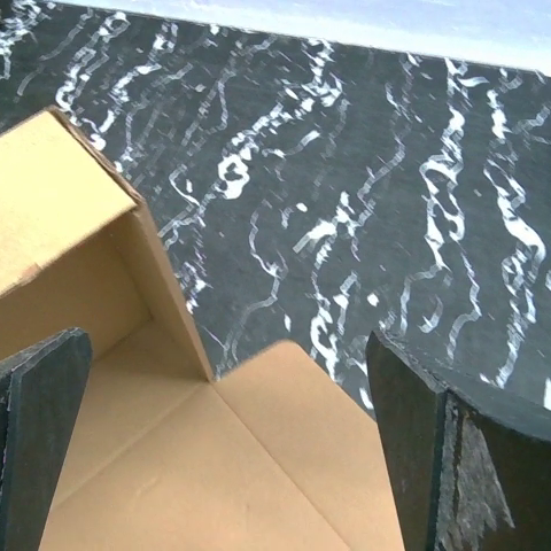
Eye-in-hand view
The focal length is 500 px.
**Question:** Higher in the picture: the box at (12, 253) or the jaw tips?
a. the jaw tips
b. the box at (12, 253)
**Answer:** b. the box at (12, 253)

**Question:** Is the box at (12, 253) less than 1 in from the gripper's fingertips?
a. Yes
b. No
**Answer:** b. No

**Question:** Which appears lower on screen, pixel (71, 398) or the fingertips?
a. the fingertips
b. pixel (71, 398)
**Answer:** b. pixel (71, 398)

